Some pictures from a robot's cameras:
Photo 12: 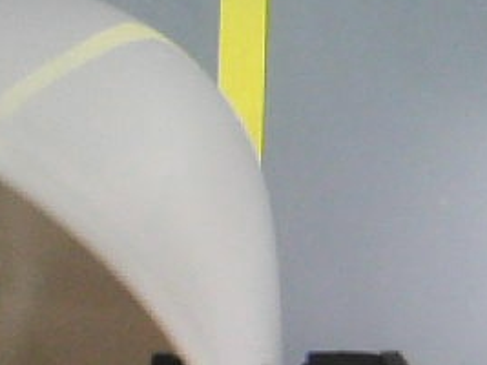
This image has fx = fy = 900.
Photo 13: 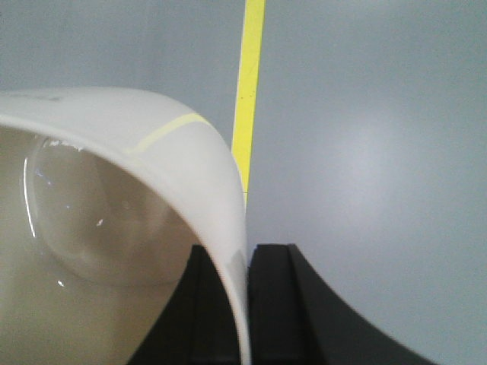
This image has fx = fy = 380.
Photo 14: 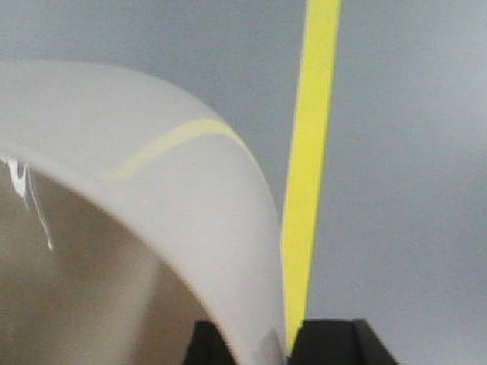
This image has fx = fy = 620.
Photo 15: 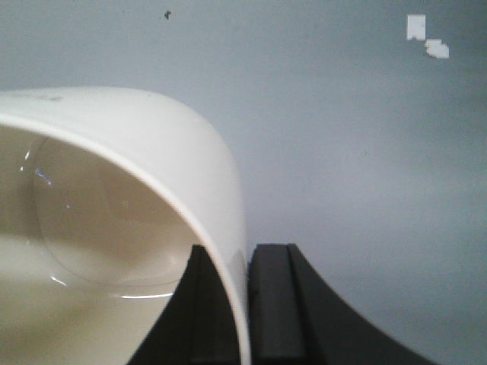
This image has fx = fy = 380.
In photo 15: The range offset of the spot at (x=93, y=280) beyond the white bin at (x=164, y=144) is 3.4 inches.
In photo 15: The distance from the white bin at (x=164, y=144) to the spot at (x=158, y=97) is 30.1 inches.
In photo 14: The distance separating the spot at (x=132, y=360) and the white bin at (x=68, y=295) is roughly 1.0 inches.
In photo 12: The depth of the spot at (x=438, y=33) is 44.7 inches.
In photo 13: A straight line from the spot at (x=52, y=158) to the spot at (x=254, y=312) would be 4.6 inches long.
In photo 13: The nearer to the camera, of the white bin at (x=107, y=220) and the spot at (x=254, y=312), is the spot at (x=254, y=312).
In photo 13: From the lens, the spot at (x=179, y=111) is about 5.0 inches away.
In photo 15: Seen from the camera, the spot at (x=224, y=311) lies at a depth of 3.2 inches.
